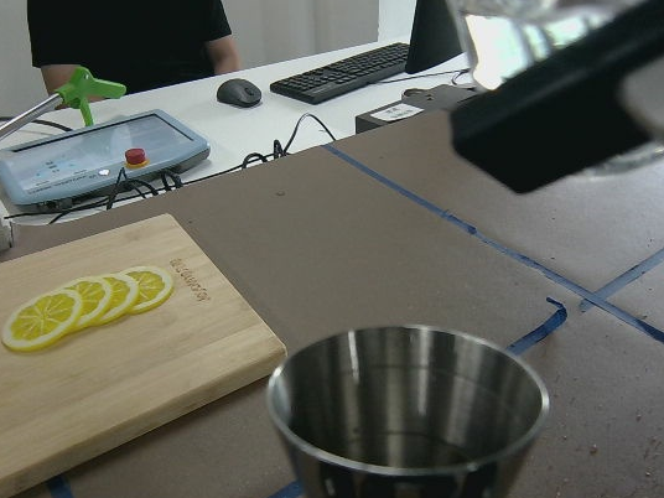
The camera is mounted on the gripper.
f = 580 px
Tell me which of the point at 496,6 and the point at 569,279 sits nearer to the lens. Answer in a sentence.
The point at 496,6 and the point at 569,279 differ in depth, and the closer of them is the point at 496,6.
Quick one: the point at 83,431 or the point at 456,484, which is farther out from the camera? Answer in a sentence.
Given the point at 456,484 and the point at 83,431, the farther one from the lens is the point at 83,431.
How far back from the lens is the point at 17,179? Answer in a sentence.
The z-distance from the camera to the point at 17,179 is 86.0 cm.
